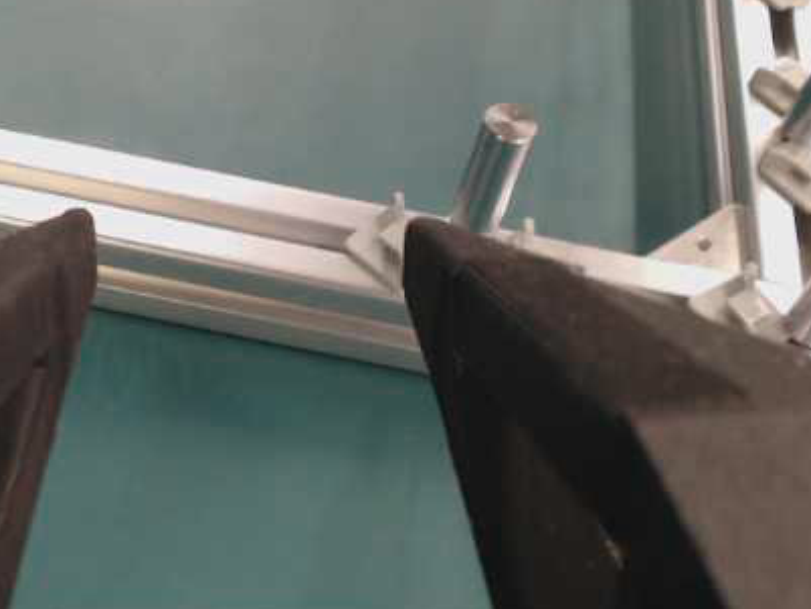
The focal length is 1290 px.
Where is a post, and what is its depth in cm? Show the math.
Position in the image: (506, 138)
Edge pixels: (471, 159), (518, 175)
Apparent span = √((518 - 471)² + (175 - 159)²) = 50 px
True span ≈ 1.1 cm
Depth = focal length × true span / apparent span = 1290 × 1.1 / 50 = 28.4 cm
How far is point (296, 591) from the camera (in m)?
0.29
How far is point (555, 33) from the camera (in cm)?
42.7
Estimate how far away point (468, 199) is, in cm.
30.3
